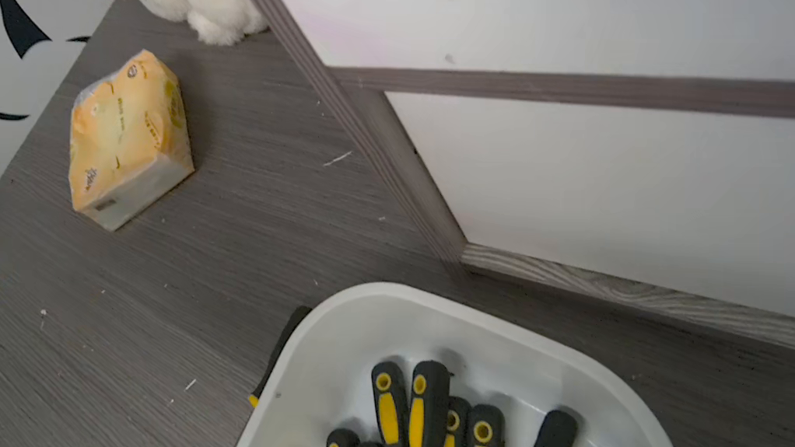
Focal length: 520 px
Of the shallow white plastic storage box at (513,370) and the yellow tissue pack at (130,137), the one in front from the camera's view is the shallow white plastic storage box.
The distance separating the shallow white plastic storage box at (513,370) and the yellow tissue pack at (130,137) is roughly 33.7 cm.
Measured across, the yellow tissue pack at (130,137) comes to 11.3 cm.
